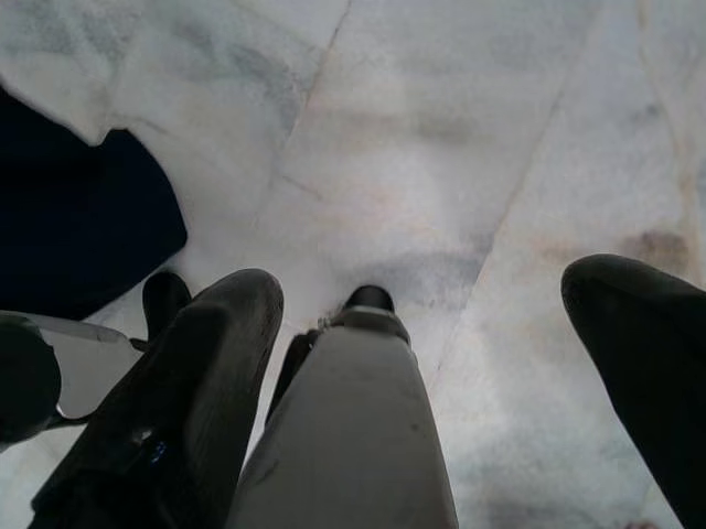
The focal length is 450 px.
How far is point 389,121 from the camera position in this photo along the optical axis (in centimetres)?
59.6

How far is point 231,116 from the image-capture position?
2.010 ft

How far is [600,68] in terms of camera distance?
1.872 feet

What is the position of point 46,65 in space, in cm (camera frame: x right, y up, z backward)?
(-44.6, 28.0, -63.5)

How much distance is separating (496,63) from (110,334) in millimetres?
552

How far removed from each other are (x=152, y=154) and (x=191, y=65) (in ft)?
0.445

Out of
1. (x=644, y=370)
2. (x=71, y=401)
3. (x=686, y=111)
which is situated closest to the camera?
(x=644, y=370)

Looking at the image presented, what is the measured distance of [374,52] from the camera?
59.2 cm

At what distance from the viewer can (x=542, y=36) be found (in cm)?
57.3

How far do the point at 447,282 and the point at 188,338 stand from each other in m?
0.557

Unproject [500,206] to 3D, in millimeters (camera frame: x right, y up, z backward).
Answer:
(192, 71, -592)

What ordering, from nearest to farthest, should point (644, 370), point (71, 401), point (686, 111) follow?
point (644, 370)
point (71, 401)
point (686, 111)

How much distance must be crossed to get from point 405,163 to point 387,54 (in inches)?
5.78

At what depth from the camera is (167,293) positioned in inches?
23.84

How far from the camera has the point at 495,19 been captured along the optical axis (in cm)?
57.6

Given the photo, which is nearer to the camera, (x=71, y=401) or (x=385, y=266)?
(x=71, y=401)

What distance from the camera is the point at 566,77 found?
57.4 centimetres

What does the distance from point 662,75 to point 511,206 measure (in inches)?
9.82

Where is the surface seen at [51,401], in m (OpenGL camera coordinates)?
(-0.226, -0.105, -0.326)

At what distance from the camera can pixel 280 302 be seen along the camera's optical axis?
10.9 cm

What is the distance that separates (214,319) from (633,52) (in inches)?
26.80

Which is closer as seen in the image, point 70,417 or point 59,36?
point 70,417
